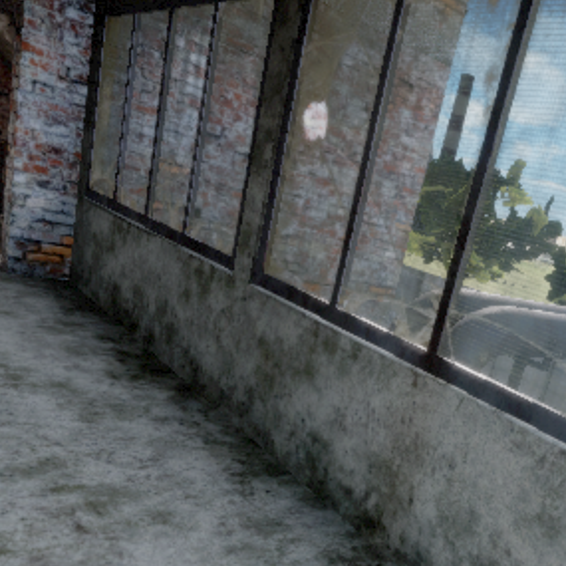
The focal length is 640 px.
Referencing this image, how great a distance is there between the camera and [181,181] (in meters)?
7.08

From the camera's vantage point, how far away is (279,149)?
3655 millimetres

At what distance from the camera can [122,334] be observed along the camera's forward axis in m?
5.20

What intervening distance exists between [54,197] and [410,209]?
4.23 m

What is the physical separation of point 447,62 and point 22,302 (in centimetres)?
575

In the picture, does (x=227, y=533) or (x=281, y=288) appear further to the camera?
(x=281, y=288)

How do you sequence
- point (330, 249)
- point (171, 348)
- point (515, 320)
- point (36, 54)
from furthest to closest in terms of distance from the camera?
point (330, 249)
point (515, 320)
point (36, 54)
point (171, 348)

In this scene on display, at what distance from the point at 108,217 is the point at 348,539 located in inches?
156

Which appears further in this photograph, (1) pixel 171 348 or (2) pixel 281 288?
(1) pixel 171 348

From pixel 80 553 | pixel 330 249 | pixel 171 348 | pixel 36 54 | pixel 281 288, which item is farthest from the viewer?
pixel 330 249

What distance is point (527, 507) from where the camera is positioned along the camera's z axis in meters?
1.96

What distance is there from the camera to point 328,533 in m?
2.65

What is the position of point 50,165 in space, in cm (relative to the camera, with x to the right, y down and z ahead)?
(-197, -94, 649)

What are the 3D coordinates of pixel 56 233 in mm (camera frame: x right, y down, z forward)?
(-2015, -370, 6621)

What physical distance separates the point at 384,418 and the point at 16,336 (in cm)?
293

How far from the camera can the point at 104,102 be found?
6606mm

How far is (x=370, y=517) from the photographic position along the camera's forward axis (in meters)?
2.65

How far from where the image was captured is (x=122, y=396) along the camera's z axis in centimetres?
389

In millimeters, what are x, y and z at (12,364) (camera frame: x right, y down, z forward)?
(-1544, 523, 4084)

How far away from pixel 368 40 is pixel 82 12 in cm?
300

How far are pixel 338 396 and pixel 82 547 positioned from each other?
1236mm

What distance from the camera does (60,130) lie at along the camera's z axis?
255 inches
